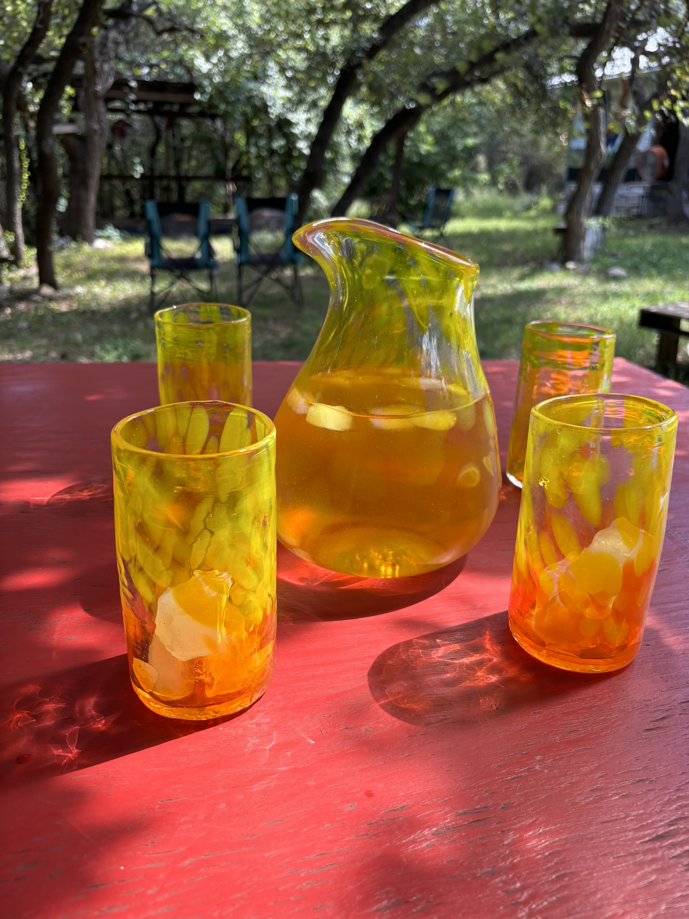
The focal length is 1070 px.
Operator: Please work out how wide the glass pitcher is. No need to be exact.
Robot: 13 cm
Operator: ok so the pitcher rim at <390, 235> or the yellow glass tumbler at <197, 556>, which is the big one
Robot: The yellow glass tumbler
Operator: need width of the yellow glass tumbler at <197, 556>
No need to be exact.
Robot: 8 cm
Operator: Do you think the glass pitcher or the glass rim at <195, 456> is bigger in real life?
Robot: The glass pitcher
